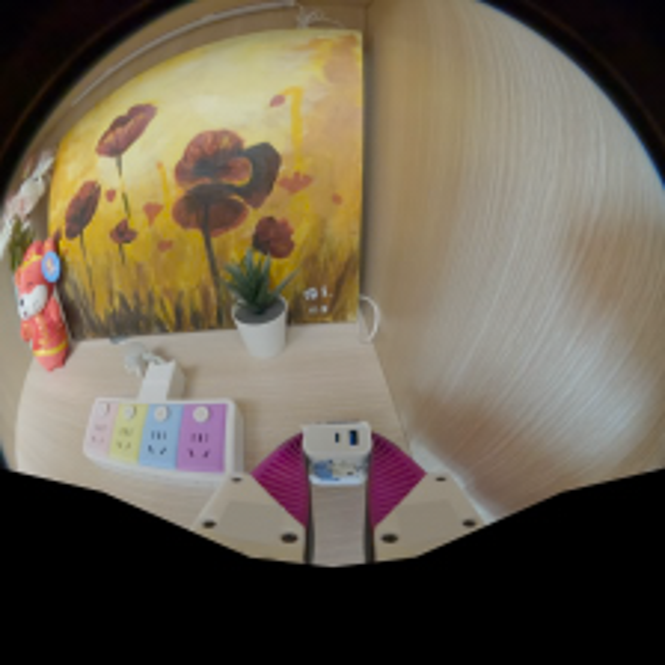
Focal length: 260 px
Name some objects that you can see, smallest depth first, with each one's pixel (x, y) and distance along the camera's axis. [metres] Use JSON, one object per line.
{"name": "colorful power strip", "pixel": [176, 440], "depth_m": 0.172}
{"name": "white power adapter", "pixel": [164, 381], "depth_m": 0.214}
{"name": "potted green plant", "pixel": [259, 313], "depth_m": 0.268}

